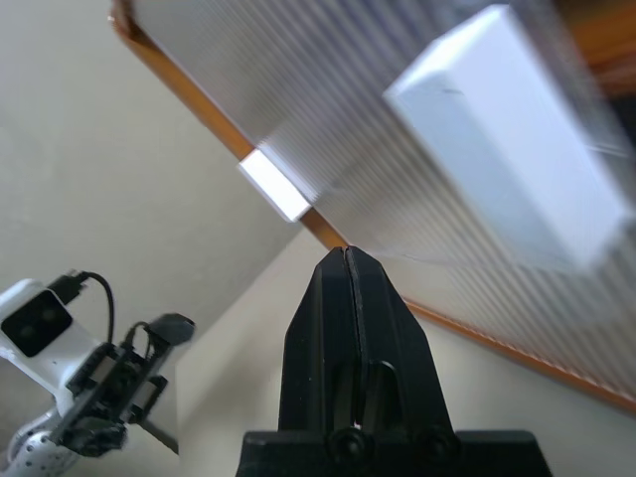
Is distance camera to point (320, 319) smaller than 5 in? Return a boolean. true
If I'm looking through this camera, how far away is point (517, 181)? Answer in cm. roughly 7.5 cm
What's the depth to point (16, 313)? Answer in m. roughly 0.288 m
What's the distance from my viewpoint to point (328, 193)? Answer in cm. roughly 20.1 cm
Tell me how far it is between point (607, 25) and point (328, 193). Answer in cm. roughly 13.6 cm
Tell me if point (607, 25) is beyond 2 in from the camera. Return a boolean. true
